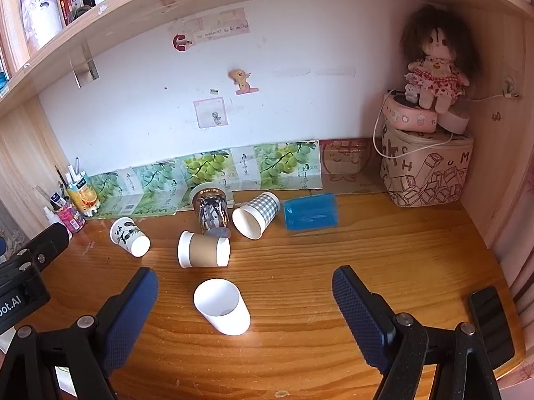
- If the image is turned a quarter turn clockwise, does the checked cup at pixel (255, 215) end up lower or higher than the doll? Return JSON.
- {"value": "higher"}
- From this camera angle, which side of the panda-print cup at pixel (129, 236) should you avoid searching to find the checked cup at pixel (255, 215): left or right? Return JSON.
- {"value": "left"}
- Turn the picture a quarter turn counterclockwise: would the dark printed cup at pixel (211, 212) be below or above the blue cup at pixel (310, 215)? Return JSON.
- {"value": "below"}
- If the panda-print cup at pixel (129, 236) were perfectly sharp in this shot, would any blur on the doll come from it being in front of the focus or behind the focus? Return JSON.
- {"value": "in front of the focus"}
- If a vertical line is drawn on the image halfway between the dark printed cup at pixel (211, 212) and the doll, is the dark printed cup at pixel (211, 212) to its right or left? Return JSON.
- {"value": "left"}
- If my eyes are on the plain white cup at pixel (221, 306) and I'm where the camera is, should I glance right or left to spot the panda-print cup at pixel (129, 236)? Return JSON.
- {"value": "left"}
